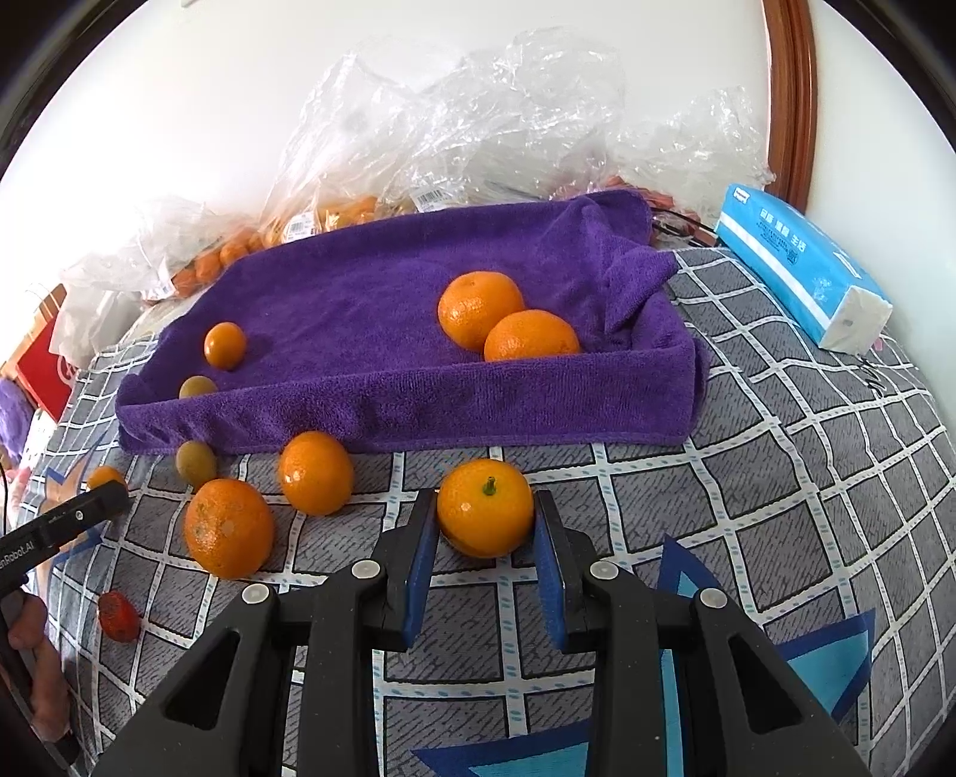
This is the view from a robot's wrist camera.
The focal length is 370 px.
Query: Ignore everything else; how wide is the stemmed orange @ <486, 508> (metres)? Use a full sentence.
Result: Measured across, the stemmed orange @ <486, 508> comes to 0.029 metres.
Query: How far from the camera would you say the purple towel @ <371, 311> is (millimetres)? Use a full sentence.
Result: Along the camera's viewing axis, the purple towel @ <371, 311> is 229 millimetres out.
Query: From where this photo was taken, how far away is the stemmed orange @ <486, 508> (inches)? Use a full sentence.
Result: The stemmed orange @ <486, 508> sits 4.0 inches from the camera.
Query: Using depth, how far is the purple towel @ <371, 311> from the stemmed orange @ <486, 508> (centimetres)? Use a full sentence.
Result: The segment joining the purple towel @ <371, 311> and the stemmed orange @ <486, 508> has a length of 17.4 centimetres.
